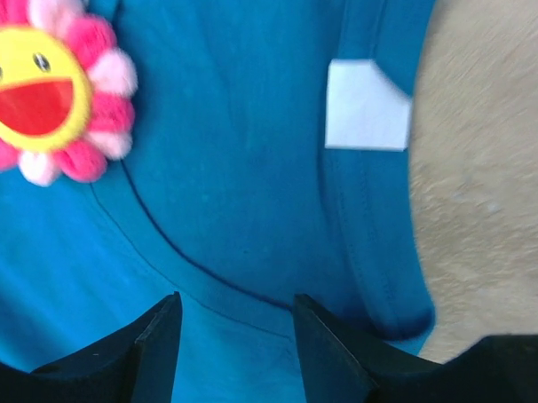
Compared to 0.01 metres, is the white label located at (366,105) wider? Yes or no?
yes
